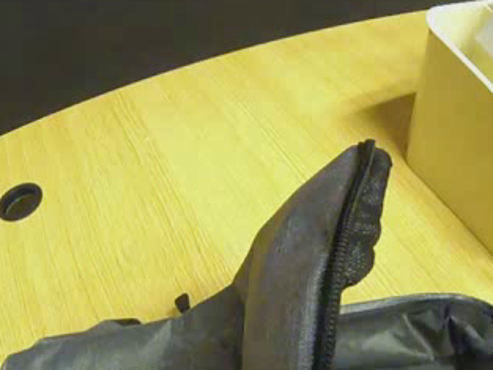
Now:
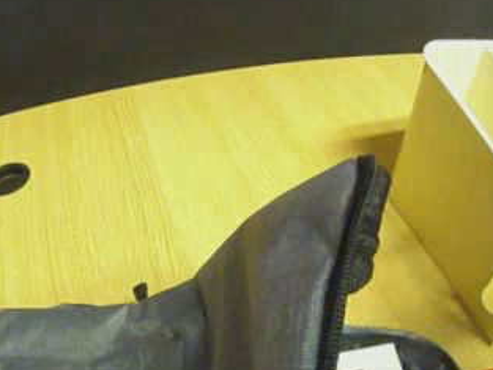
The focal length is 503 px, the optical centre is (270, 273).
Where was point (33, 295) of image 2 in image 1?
[73, 316]
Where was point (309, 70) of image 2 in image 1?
[302, 45]
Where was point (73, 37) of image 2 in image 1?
[57, 47]
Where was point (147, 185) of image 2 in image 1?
[164, 186]
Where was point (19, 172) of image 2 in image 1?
[30, 192]
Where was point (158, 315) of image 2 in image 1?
[202, 326]
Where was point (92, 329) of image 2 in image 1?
[139, 349]
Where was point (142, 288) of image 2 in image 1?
[184, 300]
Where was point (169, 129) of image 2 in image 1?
[174, 126]
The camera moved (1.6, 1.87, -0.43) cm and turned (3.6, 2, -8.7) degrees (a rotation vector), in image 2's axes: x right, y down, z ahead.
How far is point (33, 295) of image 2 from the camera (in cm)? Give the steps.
Same point in image 1: (73, 316)
Lens distortion: too large to triangulate
Depth by eye: about 41.2 cm
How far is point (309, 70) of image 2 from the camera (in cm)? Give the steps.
Same point in image 1: (302, 45)
Lens distortion: too large to triangulate
Depth by eye: about 65.3 cm
